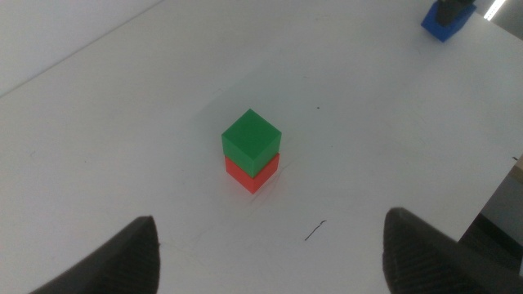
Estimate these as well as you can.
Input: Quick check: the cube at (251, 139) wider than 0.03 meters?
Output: Yes.
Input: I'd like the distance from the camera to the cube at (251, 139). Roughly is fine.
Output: About 16 inches.
